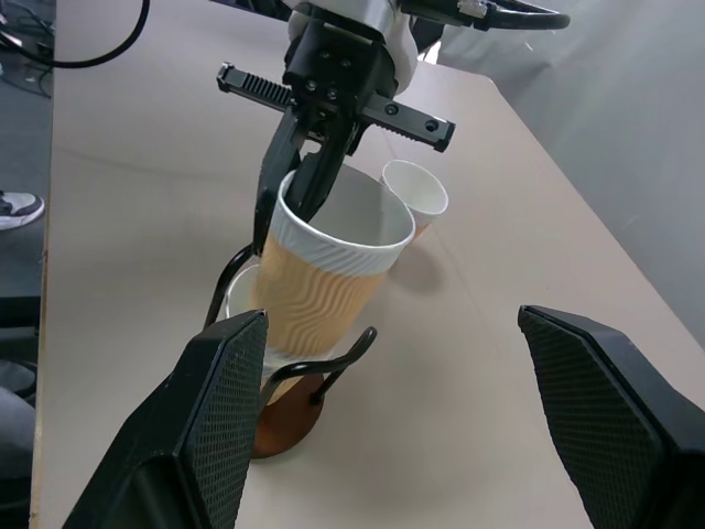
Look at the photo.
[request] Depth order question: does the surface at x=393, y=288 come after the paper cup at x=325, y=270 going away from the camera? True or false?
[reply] True
